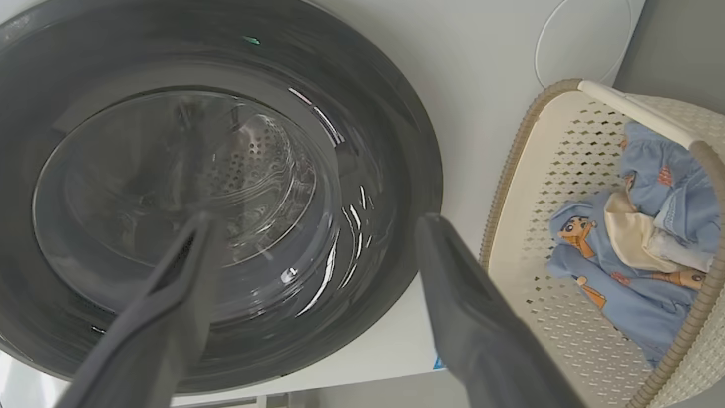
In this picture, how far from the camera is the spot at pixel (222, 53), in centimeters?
approximately 37.3cm

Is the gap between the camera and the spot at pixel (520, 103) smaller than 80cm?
yes

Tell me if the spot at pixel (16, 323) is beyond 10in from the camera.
yes

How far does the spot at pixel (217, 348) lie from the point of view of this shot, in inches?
approximately 22.5in

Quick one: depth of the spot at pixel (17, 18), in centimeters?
approximately 30.2cm

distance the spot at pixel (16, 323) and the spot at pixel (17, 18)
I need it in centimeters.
approximately 30.8cm

